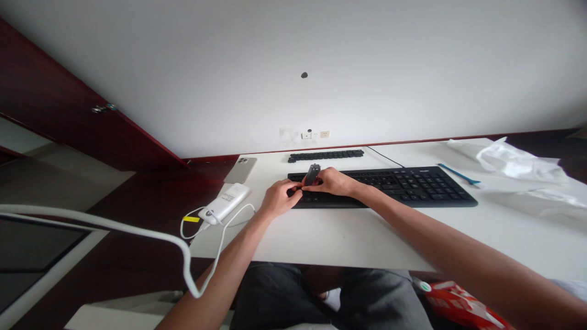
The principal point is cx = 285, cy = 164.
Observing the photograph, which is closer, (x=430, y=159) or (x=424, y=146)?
(x=430, y=159)

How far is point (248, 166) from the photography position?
0.554 meters

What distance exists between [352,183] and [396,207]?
3.73 inches

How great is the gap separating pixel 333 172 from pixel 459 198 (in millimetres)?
291

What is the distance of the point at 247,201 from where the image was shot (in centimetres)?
42.0

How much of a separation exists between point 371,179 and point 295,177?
0.711 feet

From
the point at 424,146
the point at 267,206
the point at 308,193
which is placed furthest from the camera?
the point at 424,146

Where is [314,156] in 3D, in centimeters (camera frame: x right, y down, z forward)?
(10.7, -3.8, 53.1)

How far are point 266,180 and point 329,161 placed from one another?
0.235 meters

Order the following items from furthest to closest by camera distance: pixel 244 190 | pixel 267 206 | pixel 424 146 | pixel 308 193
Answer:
pixel 424 146 → pixel 244 190 → pixel 308 193 → pixel 267 206

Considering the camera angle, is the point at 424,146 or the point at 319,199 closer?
the point at 319,199

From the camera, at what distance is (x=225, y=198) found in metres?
0.406

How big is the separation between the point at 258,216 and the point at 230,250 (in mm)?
93

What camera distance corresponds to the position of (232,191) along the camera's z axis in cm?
42.6

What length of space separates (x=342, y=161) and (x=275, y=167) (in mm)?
234

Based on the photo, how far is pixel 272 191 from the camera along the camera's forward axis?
367 mm

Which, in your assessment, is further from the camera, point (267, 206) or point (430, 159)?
point (430, 159)

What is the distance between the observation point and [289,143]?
1.508 meters

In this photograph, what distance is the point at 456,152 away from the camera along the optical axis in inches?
18.00

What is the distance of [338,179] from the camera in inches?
12.64

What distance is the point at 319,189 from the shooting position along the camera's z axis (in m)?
0.348

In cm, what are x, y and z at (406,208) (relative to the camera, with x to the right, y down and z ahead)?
(23.4, 11.3, 27.5)

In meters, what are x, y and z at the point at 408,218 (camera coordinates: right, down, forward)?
(0.222, 0.129, 0.256)
